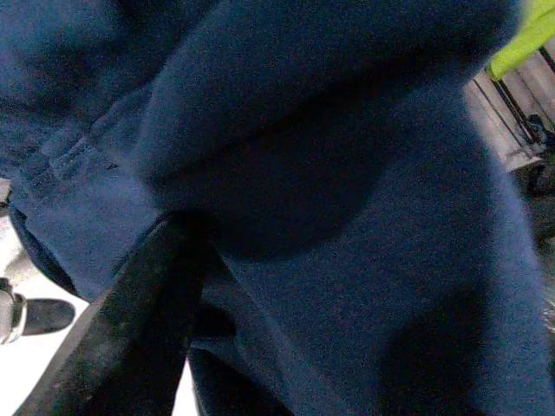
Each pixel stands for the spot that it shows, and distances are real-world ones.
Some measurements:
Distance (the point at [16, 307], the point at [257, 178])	54 cm
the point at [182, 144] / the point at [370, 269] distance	5 cm
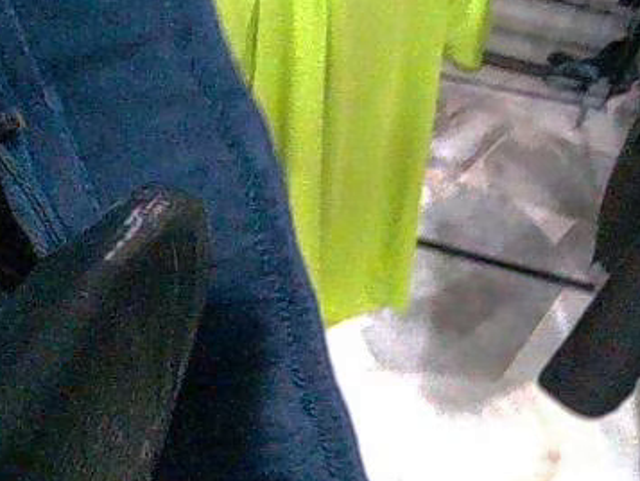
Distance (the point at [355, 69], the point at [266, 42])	11 cm
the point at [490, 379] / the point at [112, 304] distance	105 cm
